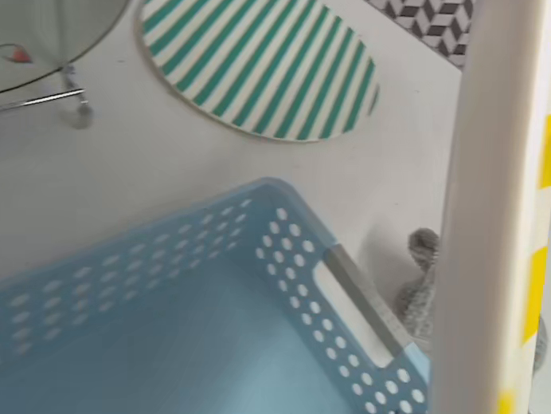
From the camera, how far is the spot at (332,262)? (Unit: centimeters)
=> 39
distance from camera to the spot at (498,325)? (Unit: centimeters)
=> 6
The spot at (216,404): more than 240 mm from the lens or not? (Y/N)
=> Y
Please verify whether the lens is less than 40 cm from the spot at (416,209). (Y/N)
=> N
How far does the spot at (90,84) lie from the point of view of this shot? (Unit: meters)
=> 0.50
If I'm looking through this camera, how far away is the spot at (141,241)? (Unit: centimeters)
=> 35
